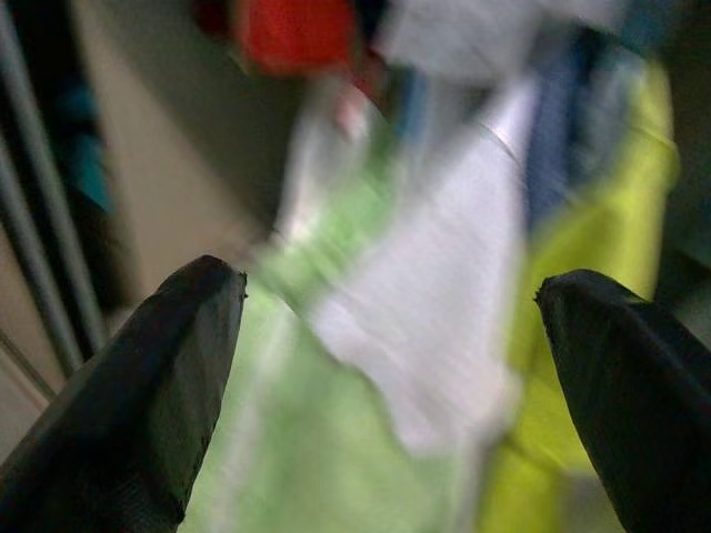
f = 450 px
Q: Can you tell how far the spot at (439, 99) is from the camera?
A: The depth is 23.5 centimetres.
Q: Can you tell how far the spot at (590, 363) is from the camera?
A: The depth is 8.3 centimetres.
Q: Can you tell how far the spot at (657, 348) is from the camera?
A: The depth is 6.6 centimetres.
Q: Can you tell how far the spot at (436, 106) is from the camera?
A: The depth is 22.5 centimetres.
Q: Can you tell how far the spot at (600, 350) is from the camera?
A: The depth is 7.9 centimetres.
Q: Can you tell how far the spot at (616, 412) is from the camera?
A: The depth is 7.5 centimetres.
